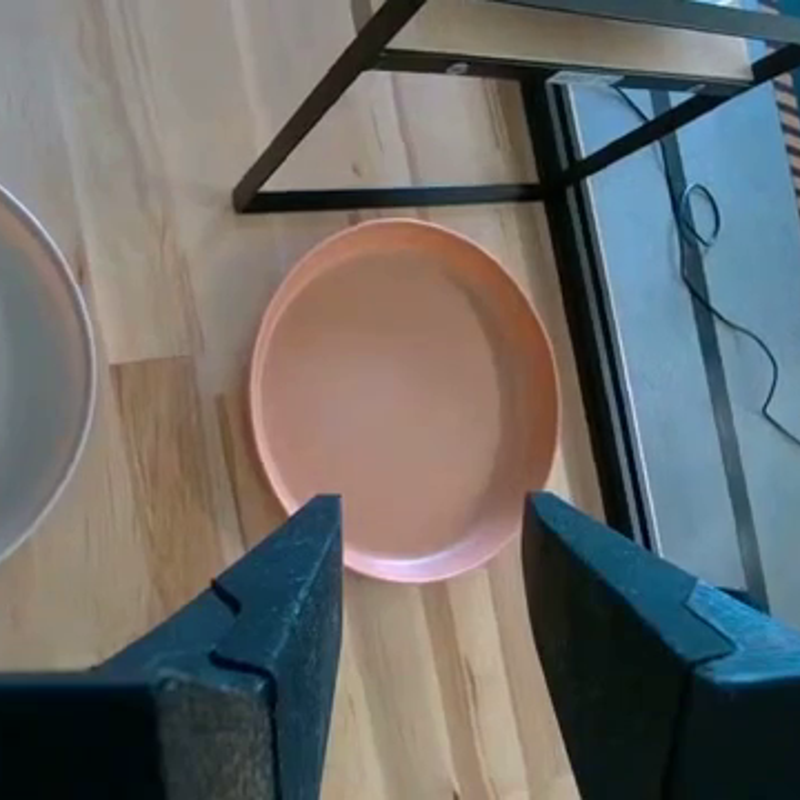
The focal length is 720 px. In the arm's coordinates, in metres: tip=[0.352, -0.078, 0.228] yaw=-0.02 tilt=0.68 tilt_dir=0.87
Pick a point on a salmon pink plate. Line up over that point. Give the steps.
Salmon pink plate: at (405, 398)
Spot straight below the gripper: (151, 511)
Error right in the picture ≈ 0.132 m
Error up in the picture ≈ 0.060 m
Picture right, in the arm's axes = (cos(yaw), sin(yaw)) = (cos(-0.02), sin(-0.02)) = (1.000, -0.020)
Picture up, in the arm's axes = (-sin(yaw), cos(yaw)) = (0.020, 1.000)
Move = error right × picture right + error up × picture up = 0.132 × (1.000, -0.020) + 0.060 × (0.020, 1.000) = (0.133, 0.057) m
Goal = tip + move = (0.352, -0.078) + (0.133, 0.057) = (0.485, -0.021) m
Distance to move = √(0.133² + 0.057²) = 0.145 m
Lined up before the move (within 0.02 m)? 0.145 ≥ 0.02, so no
